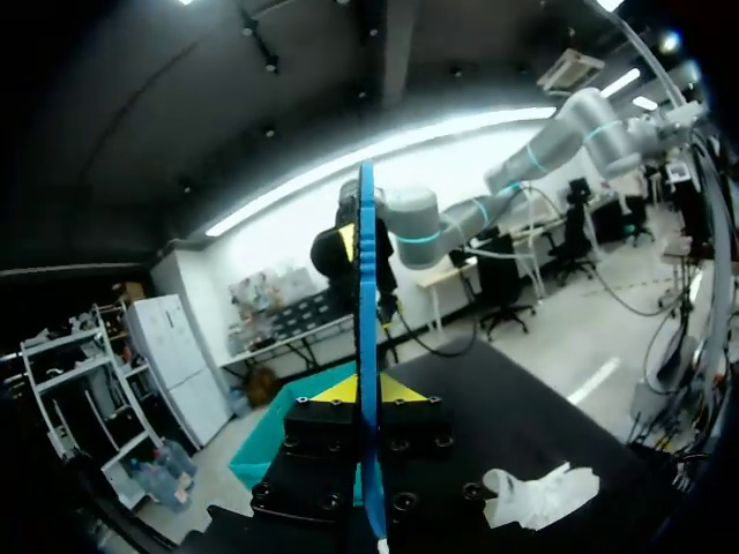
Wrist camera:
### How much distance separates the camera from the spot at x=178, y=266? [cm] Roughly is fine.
Depth: 263 centimetres.

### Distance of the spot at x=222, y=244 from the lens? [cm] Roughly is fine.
The spot at x=222, y=244 sits about 326 centimetres away.

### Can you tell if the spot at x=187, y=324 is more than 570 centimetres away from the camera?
No

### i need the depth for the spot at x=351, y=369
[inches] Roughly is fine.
It's roughly 27 inches from the lens.

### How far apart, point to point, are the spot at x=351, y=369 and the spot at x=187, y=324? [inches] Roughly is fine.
119 inches or so.

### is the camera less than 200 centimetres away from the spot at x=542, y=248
No

